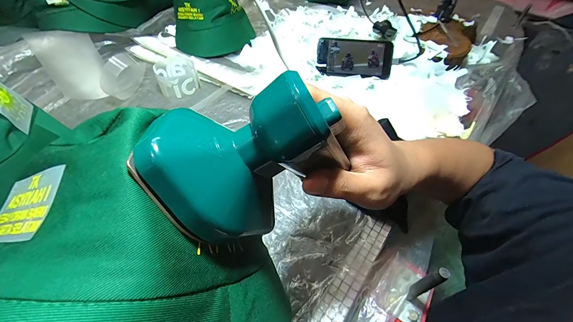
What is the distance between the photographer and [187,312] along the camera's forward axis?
105 millimetres

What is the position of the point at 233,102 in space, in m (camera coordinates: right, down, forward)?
(-0.102, -0.111, 0.478)

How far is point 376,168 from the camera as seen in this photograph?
0.180 meters

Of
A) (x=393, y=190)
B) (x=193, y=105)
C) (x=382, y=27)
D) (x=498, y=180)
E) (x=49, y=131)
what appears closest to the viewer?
(x=393, y=190)

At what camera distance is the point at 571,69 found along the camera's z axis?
1.105 metres

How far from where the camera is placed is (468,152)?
31.4cm

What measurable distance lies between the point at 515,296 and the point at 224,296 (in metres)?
0.270

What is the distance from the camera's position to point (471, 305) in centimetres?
26.8

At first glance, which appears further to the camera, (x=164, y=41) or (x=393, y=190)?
(x=164, y=41)

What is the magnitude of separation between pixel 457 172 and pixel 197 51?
1.851ft

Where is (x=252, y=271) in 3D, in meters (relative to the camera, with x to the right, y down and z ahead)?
(-0.021, 0.068, 0.153)

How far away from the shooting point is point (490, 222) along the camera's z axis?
11.47 inches

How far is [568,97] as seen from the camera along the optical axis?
1176 mm

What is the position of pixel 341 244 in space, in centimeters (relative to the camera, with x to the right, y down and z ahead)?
(6.7, 10.2, 30.6)

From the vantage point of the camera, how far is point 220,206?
0.113m

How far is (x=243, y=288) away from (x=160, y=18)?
2.282 ft

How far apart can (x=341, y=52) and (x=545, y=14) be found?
48.60 inches

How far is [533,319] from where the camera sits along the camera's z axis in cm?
20.4

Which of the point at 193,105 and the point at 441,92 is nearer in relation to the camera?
the point at 193,105

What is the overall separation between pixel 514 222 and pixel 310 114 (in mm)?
295

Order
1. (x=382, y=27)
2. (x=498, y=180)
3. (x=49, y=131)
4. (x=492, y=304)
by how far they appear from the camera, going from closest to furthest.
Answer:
(x=492, y=304)
(x=498, y=180)
(x=49, y=131)
(x=382, y=27)

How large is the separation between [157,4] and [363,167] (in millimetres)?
710

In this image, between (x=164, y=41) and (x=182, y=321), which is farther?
(x=164, y=41)
